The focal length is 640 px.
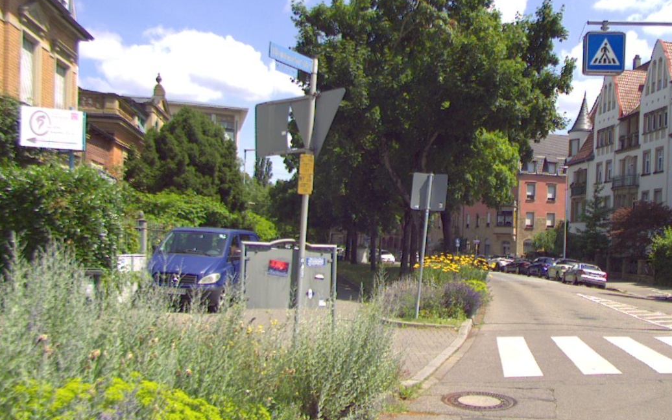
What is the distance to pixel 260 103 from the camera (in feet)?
24.8

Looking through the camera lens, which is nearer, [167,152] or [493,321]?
[493,321]

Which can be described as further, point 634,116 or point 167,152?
point 634,116

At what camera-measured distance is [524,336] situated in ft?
36.9

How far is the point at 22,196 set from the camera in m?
12.9

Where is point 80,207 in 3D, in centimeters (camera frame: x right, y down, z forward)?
(-483, -2, 1289)

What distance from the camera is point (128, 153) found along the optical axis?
27.9 meters

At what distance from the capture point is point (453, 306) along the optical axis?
44.5 ft

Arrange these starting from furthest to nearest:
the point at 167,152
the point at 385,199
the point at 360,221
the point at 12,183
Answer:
the point at 360,221 → the point at 385,199 → the point at 167,152 → the point at 12,183

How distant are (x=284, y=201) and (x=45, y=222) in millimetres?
42895

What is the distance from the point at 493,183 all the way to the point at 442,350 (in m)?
18.4

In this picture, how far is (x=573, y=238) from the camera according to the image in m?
55.2

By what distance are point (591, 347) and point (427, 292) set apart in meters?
4.42

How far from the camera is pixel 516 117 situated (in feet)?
66.9

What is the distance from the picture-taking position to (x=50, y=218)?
1272 centimetres

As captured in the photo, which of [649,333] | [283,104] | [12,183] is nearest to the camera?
[283,104]

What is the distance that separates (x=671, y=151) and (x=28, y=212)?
1862 inches

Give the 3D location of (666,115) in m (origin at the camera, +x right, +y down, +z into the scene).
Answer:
(26.15, -7.26, 48.95)

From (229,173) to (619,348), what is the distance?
69.3 feet

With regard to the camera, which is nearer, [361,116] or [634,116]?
[361,116]

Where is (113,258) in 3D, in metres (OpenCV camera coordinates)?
(-4.70, 1.04, 14.31)

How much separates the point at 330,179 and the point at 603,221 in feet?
102

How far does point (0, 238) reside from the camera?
12.9 metres
